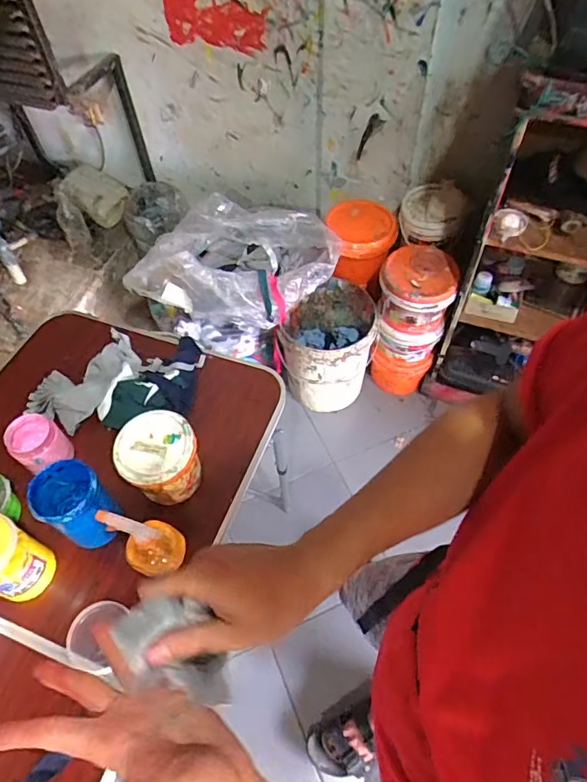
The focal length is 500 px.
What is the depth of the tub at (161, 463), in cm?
84.6
